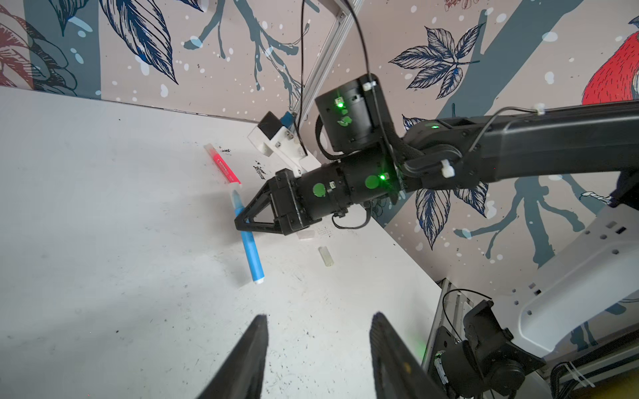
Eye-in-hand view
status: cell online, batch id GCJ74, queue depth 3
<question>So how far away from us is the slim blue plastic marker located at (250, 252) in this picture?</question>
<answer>30.6cm</answer>
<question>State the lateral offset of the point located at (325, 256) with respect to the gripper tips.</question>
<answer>Right by 1.9cm</answer>
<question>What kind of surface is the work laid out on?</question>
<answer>It's a white tabletop with some small dark specks and marks.</answer>
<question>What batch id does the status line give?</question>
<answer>The batch id is GCJ74.</answer>
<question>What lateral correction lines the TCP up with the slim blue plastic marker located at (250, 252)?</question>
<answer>Left by 8.9cm</answer>
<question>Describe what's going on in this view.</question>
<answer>A black robot arm reaches in from the right with its gripper at a blue marker-like stick over a white table. A pink-red stick and a small pale piece are also on the table, and the wall behind has a leaf and branch pattern. Two dark, blurry gripper fingers show at the bottom edge.</answer>
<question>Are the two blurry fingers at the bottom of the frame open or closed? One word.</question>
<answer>Open</answer>
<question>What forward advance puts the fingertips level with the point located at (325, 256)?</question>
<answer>28.6cm</answer>
